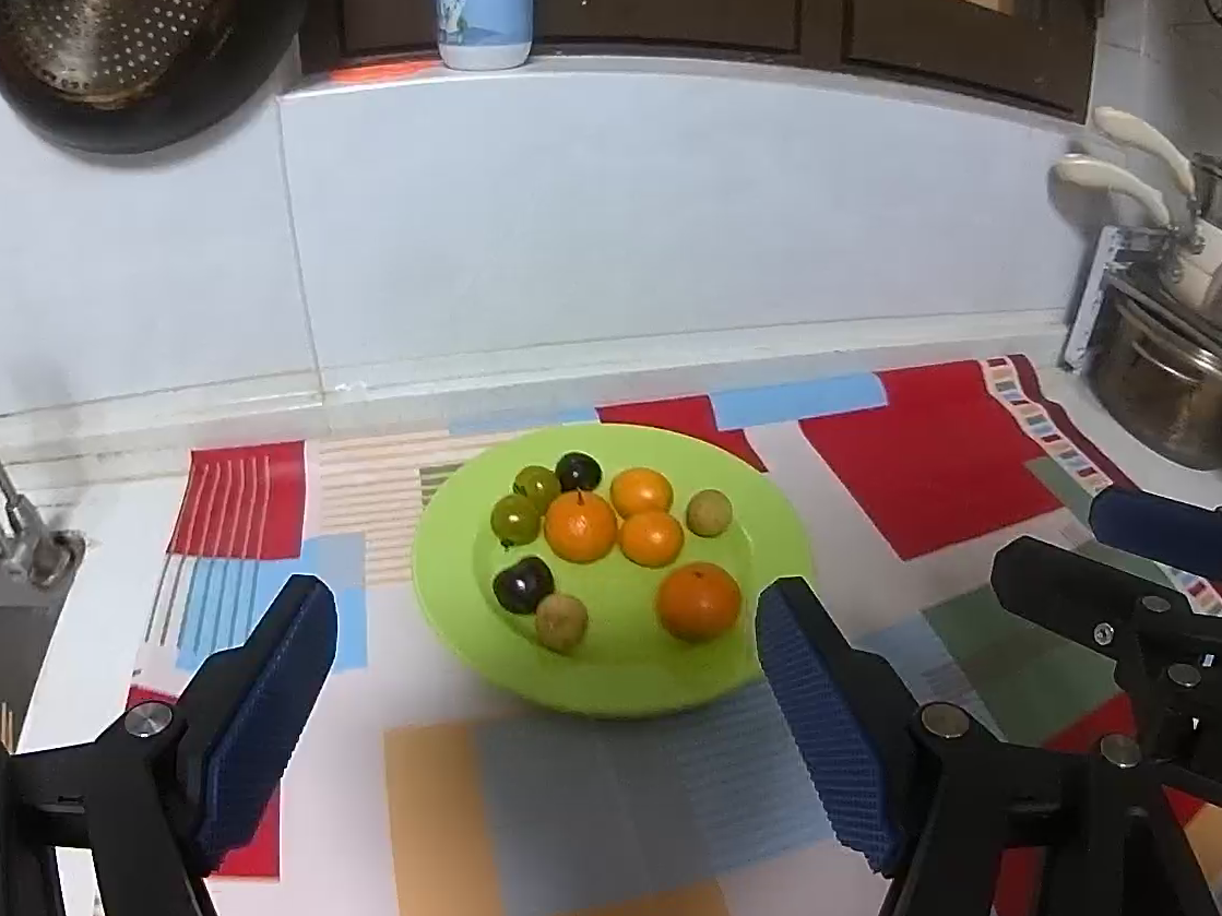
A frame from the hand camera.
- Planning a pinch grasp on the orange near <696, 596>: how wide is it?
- It's about 1.6 inches across.
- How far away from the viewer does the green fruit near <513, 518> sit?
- 14.6 inches or so.
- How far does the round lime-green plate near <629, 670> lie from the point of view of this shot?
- It's 11.8 inches away.
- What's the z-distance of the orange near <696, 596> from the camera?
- Looks like 12.0 inches.
